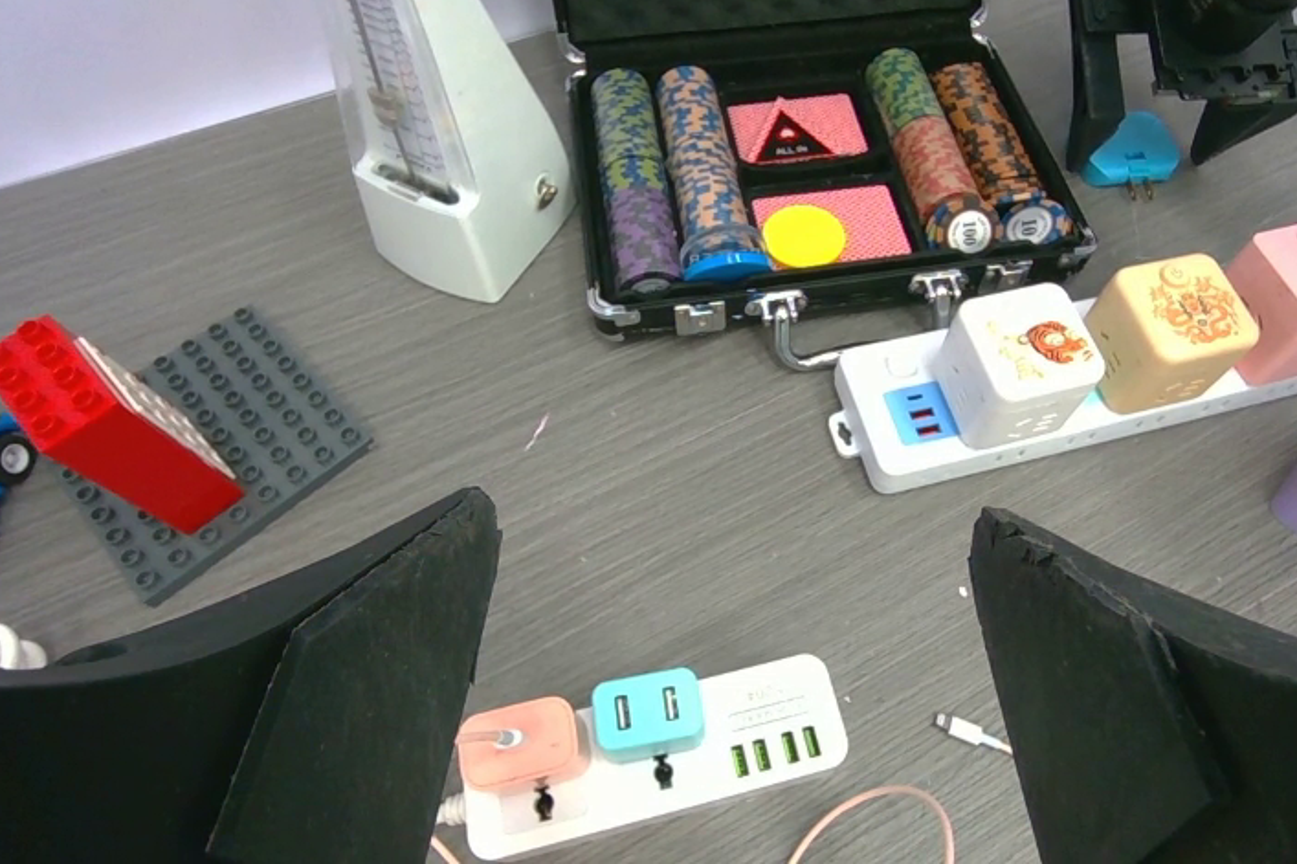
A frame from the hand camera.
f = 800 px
Query: Moving a pointer leftward across the image, is the tan cube seen at column 1169, row 321 reached after the long white power strip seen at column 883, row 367?
Result: no
Query: If you covered the half of the photo that doesn't show the tan cube seen at column 1169, row 321, which half would stay visible, left or right?
Result: right
Query: Relative to the long white power strip, is steering to the right a move away from or toward it?
Result: toward
